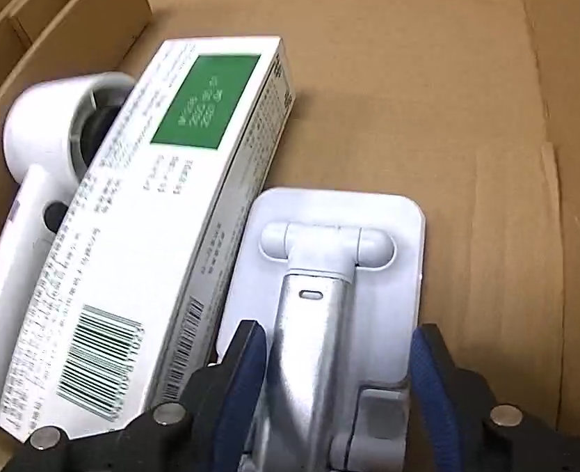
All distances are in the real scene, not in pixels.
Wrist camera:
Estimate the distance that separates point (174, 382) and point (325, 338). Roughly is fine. Around 5cm, point to point.
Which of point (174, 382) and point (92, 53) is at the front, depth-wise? Point (174, 382), I think.
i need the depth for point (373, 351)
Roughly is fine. Somewhere near 12cm.
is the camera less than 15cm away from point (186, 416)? yes
